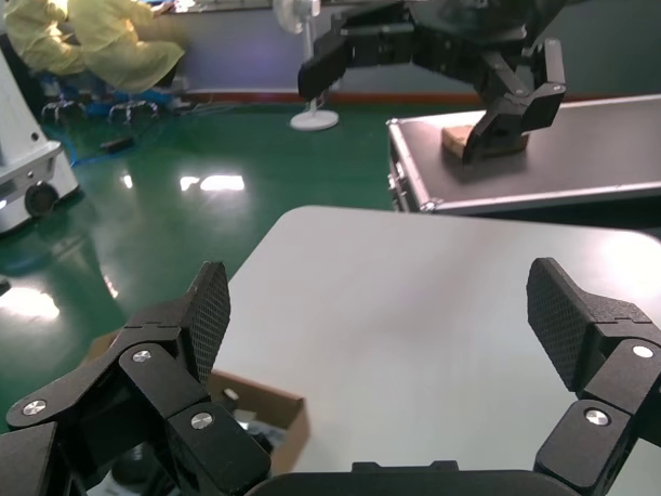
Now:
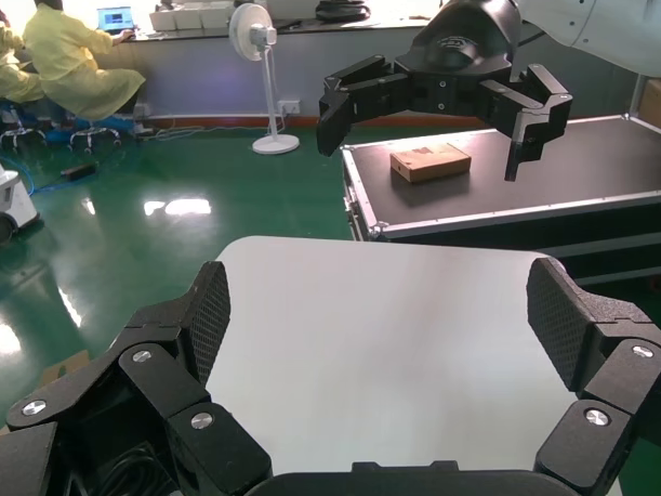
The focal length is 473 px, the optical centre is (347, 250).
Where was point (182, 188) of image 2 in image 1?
[218, 164]
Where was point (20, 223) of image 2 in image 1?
[61, 194]
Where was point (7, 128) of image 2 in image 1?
[48, 101]
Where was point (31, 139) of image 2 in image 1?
[72, 112]
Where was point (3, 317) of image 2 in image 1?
[45, 287]
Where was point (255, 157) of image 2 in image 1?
[293, 133]
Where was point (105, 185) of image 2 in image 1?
[143, 159]
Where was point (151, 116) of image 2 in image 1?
[190, 90]
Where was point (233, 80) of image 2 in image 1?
[272, 54]
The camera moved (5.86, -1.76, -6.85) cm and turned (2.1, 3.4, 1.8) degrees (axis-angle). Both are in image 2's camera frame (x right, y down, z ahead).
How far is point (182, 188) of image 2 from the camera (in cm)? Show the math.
In image 1: (218, 164)
Lens distortion: small
Without the rotation = (218, 164) rotated by (-2.1, -3.4, -1.8) degrees = (186, 185)
Shift in x = 186 - 182 = 4 px, too small to triangulate
Depth: about 294.9 cm
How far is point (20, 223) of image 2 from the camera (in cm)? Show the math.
In image 1: (61, 194)
Lens distortion: small
Without the rotation = (61, 194) rotated by (-2.1, -3.4, -1.8) degrees = (21, 219)
Shift in y = 219 - 223 = -4 px, too small to triangulate
Depth: about 258.4 cm
